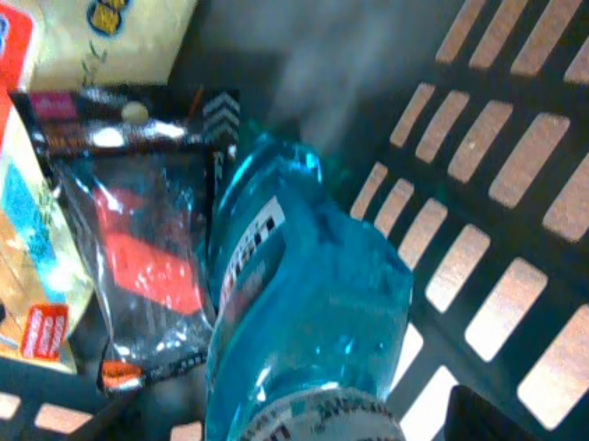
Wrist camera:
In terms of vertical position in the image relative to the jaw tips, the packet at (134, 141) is further up.
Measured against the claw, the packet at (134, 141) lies left.
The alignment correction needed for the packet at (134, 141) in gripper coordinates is 6 centimeters left and 3 centimeters up.
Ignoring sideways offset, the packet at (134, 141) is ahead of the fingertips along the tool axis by 10 centimeters.
